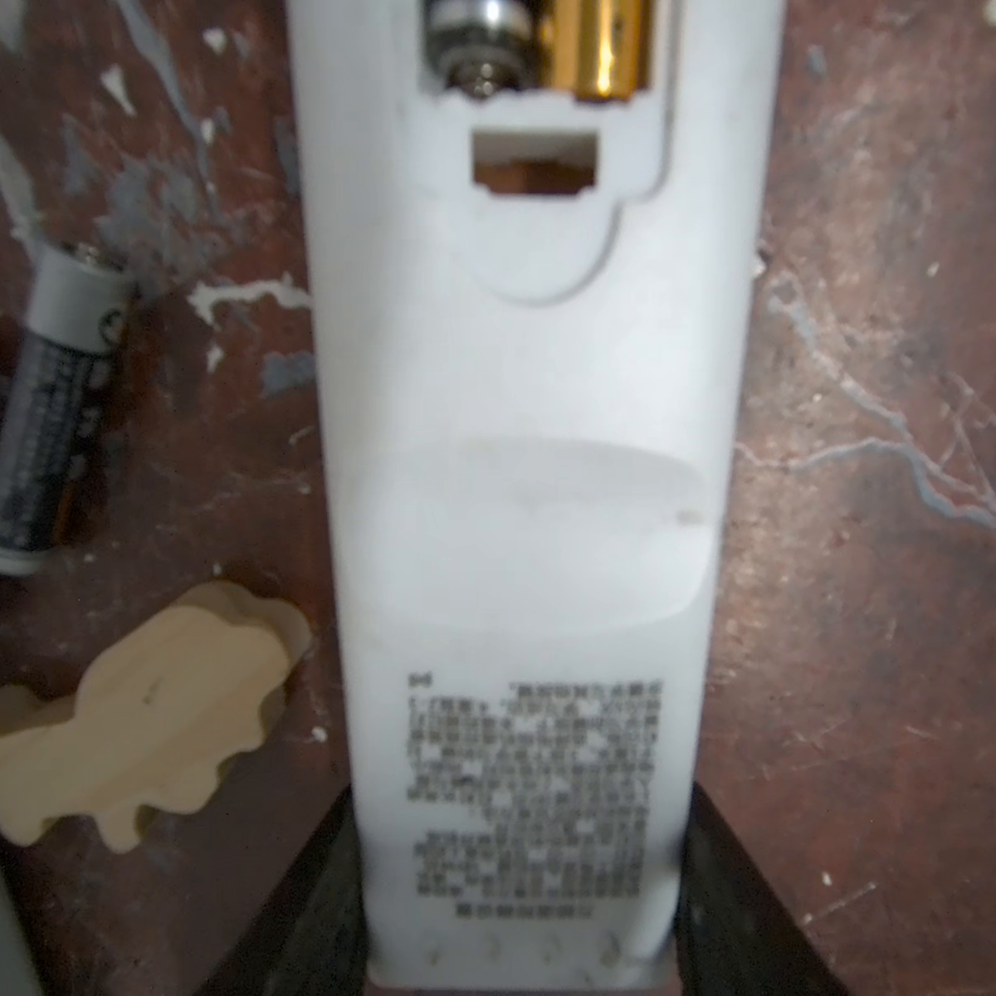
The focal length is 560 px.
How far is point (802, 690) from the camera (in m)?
0.091
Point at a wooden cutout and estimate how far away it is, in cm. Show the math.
Pixel: (177, 700)
Edge pixels: (110, 647), (195, 810)
Size in pixels = sqrt((195 - 110)^2 + (810 - 647)^2) = 184 px
Actual size: about 2.8 cm
Depth = focal length * actual size / size in pixels = 560 * 2.8 / 184 = 8.5 cm
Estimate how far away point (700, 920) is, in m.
0.078
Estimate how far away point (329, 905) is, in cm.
7.4
